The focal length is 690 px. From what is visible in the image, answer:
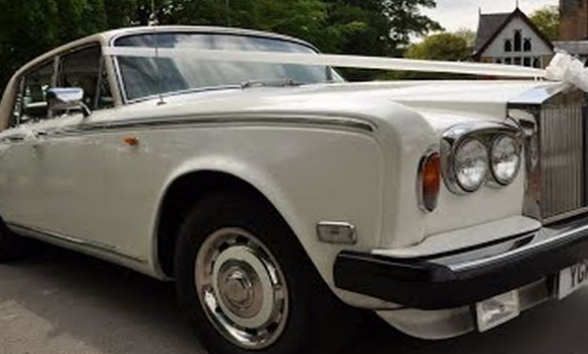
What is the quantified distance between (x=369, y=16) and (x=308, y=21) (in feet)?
51.4

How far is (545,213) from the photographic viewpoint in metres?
2.85

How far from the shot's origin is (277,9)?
20.6 meters

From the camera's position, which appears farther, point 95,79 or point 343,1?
point 343,1

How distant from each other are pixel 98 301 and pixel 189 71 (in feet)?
5.13

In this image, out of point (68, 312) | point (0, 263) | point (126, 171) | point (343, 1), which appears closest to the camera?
point (126, 171)

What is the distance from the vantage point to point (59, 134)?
419cm

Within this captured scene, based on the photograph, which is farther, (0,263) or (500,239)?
(0,263)

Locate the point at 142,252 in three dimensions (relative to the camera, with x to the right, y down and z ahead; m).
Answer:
(-0.76, 0.38, 3.50)

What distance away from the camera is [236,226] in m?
2.94

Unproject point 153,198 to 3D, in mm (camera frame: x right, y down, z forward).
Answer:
(-676, 103, 3345)

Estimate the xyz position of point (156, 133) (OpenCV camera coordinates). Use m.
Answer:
(-0.65, -0.21, 3.30)

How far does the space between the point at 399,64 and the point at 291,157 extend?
4.72 ft

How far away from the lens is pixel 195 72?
3.98 m

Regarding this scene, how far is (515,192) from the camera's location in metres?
2.76

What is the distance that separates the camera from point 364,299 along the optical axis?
249cm

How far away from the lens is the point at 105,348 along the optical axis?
355 centimetres

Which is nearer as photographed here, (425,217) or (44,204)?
(425,217)

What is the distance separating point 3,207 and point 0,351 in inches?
72.7

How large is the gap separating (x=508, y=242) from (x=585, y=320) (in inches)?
57.4

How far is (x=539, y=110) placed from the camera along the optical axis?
277 cm

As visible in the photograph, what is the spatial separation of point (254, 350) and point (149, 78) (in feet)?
5.65

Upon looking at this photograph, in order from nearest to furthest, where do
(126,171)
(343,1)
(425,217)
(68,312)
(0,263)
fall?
(425,217), (126,171), (68,312), (0,263), (343,1)
